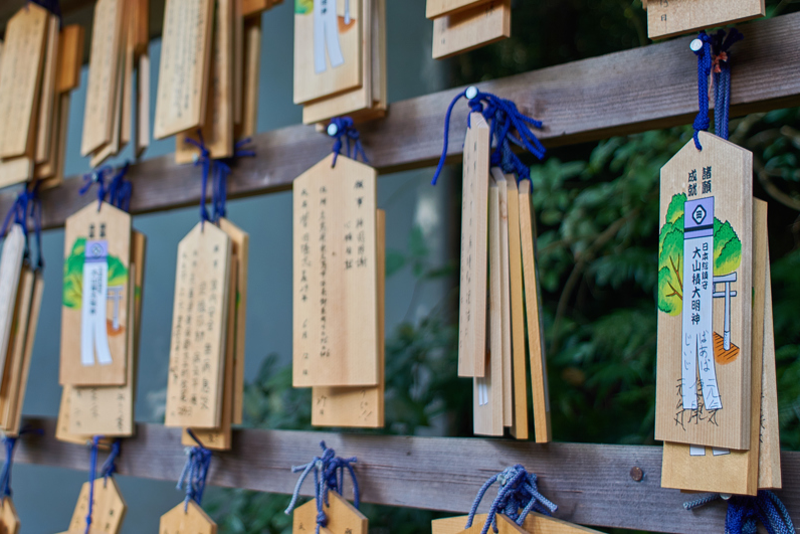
Depth reading at the blue braided cord located at (195, 472)?
(A) 194.1 centimetres (B) 374.9 centimetres (C) 52.1 centimetres (D) 100.5 centimetres
D
Before I do anything, I need to know how wide the knotted blue string loop located at (498, 132) is.
(A) 7.7 centimetres (B) 5.0 centimetres
A
